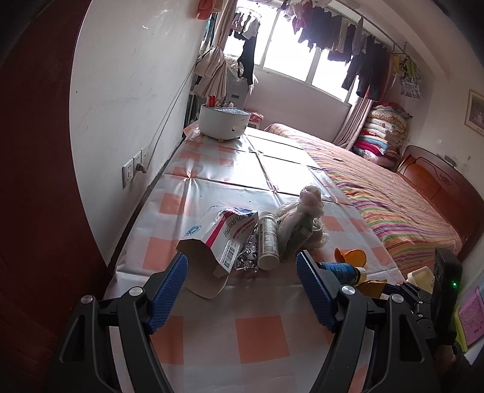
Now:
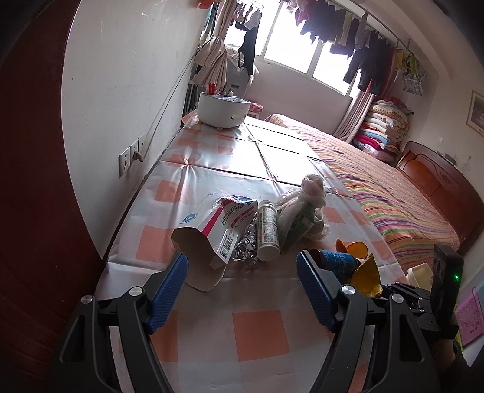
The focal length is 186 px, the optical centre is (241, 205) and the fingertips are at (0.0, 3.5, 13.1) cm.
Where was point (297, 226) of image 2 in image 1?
[296, 236]
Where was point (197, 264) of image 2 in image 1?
[200, 273]
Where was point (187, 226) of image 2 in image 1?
[191, 238]
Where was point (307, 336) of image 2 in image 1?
[307, 339]
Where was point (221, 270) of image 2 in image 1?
[224, 278]
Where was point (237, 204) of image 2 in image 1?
[238, 216]
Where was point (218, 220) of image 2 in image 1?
[221, 231]
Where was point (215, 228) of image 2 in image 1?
[218, 239]
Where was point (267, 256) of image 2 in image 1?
[268, 265]
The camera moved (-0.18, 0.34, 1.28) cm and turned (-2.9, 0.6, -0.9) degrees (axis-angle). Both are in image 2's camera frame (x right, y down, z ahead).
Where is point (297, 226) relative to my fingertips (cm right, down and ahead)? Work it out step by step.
Same point in image 1: (296, 236)
Lens distortion: small
Without the rotation = (296, 236) rotated by (2.9, -0.6, 0.9) degrees = (293, 227)
Parallax in x = 293 - 297 = -4 px, too small to triangulate
Estimated depth ≈ 24.8 cm
Right of the camera ≈ 7.7 cm
Down from the camera ≈ 3.0 cm
From the fingertips = (right, down, depth) - fingertips = (7.7, 3.0, 24.8) - (0.0, 3.5, 13.1) = (7.7, -0.5, 11.7) cm
Between the fingers? no
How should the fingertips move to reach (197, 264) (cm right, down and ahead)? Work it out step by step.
Same point in image 1: (200, 273)
Lens distortion: small
Without the rotation = (200, 273) rotated by (2.9, -0.6, 0.9) degrees = (198, 262)
Parallax in y = 262 - 264 = -2 px, too small to triangulate
Estimated depth ≈ 18.4 cm
Right of the camera ≈ -4.7 cm
Down from the camera ≈ 6.2 cm
From the fingertips = (right, down, depth) - fingertips = (-4.7, 6.2, 18.4) - (0.0, 3.5, 13.1) = (-4.7, 2.7, 5.3) cm
Between the fingers? no
